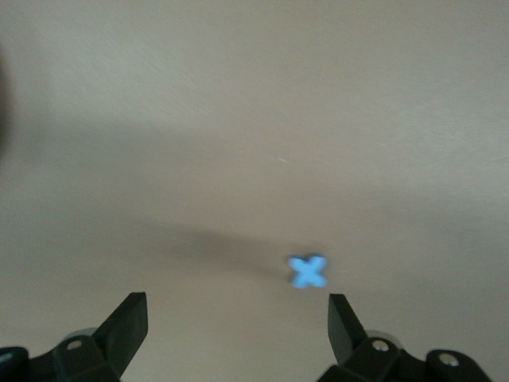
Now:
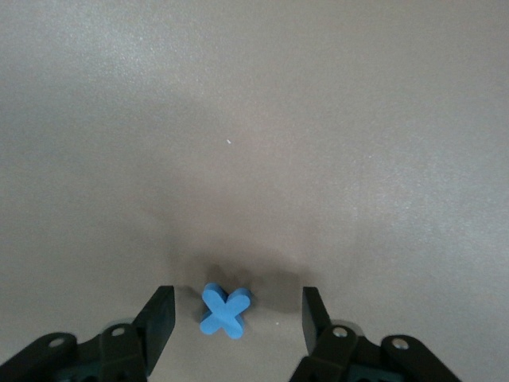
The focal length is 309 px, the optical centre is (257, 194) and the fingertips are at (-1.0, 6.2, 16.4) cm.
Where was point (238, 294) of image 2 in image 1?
[316, 257]
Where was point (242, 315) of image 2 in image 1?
[323, 271]
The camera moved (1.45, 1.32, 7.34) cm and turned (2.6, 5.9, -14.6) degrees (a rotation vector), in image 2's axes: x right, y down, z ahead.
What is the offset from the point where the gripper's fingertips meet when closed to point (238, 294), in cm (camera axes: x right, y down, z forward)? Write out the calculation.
In image 1: (316, 257)
Lens distortion: small
Corrected for the turn = (316, 257) rotated by (-2.6, -5.9, 14.6) degrees = (265, 280)
Parallax in x = 265 − 238 = 27 px
Pixels from centre = 265 − 257 = 8 px
Depth = (focal length × move right − pixels from centre × move ahead) / parallax = (309 × 1.45 − 8 × 7.34) / 27 = (448.05 − 58.72) / 27 = 389.33 / 27 = 14.4 cm
Right of the camera = (x − centre x) × depth / focal length = (238 − 257) × 14.4 / 309 = -0.9 cm
Down from the camera = (y − centre y) × depth / focal length = (294 − 194) × 14.4 / 309 = 4.7 cm
From the fingertips = (right, down, depth) − fingertips = (-0.9, 4.7, 14.4) − (-1.0, 6.2, 16.4) = (0.1, -1.5, -2.0) cm
Would the fingertips close on that exact spot? maybe
